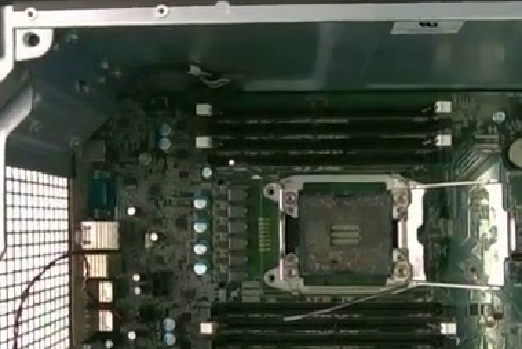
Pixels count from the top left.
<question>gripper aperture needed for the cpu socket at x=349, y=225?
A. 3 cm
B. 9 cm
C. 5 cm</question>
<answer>B</answer>
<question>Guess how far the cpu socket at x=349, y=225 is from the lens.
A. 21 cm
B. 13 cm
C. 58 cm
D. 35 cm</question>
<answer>D</answer>
